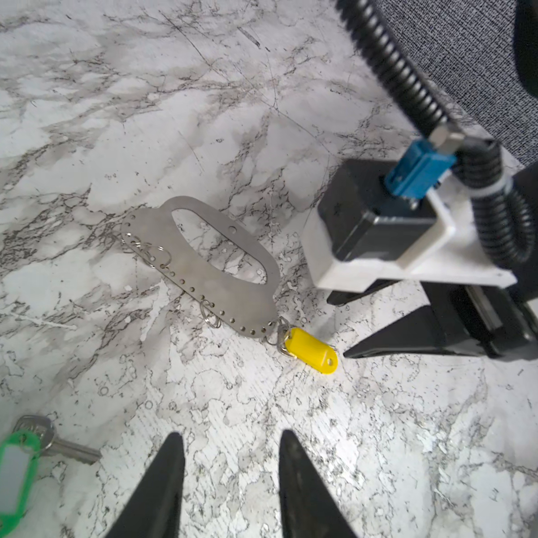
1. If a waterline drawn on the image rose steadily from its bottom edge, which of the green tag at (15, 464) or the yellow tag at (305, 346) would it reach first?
the green tag
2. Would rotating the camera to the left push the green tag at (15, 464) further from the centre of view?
no
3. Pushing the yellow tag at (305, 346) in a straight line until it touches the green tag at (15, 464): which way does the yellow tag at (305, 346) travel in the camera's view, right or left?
left
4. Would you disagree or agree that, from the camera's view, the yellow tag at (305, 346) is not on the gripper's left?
agree
